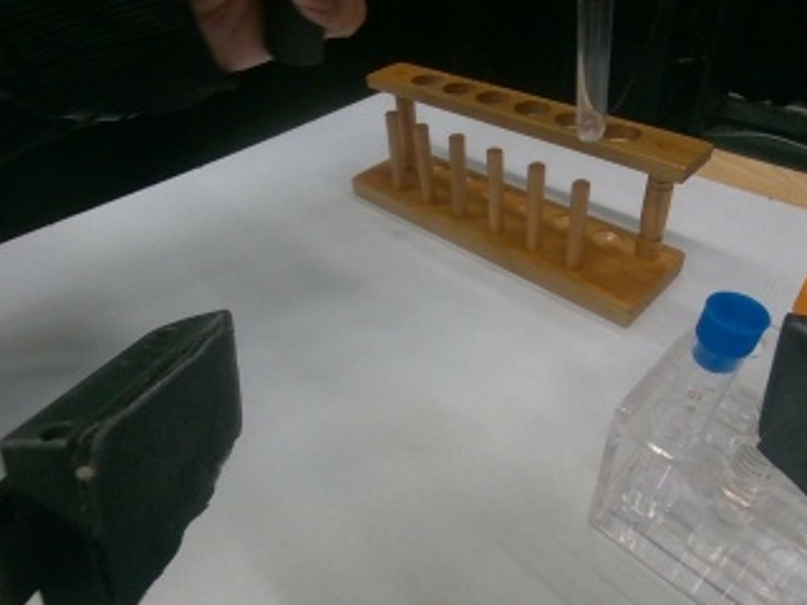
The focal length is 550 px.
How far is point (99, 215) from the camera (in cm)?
43.7
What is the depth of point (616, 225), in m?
0.353
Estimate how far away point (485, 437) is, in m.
0.258
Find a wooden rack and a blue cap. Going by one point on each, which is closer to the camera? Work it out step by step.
Wooden rack: at (606, 265), depth ≈ 32.6 cm
Blue cap: at (735, 318), depth ≈ 14.5 cm
Depths: 14.5 < 32.6
Answer: blue cap
